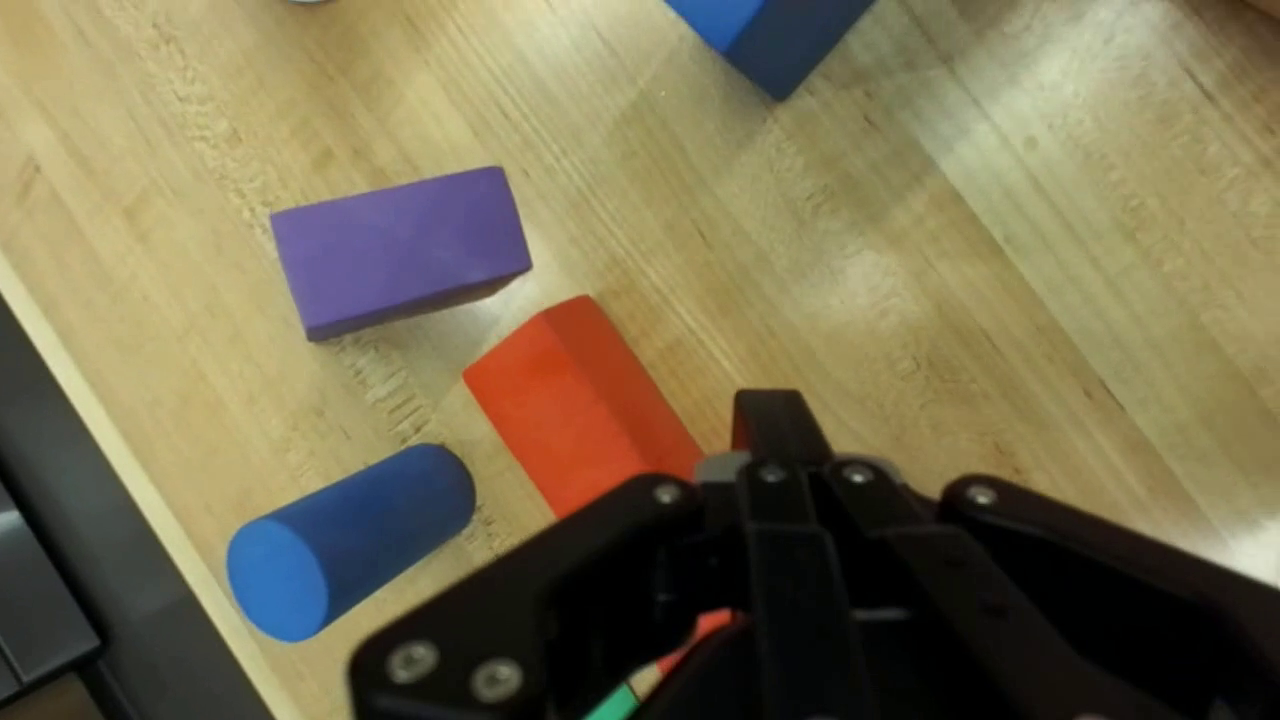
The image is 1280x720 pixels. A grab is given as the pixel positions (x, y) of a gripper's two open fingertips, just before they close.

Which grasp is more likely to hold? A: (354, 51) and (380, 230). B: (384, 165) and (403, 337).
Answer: B

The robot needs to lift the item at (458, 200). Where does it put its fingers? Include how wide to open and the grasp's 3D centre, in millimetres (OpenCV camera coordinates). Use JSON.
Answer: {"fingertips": [[354, 122], [438, 371]], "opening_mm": 84, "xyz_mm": [-80, -36, 241]}

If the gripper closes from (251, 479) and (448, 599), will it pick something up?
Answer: Yes

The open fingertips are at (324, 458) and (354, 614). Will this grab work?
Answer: Yes

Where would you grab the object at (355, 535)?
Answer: [[295, 460], [395, 617]]

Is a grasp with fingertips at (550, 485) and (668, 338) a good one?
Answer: Yes

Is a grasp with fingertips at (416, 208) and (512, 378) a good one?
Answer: No

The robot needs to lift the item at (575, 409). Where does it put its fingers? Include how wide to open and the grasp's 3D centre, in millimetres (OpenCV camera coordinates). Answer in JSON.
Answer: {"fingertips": [[534, 300], [628, 475]], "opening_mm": 67, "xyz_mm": [-20, 10, 247]}

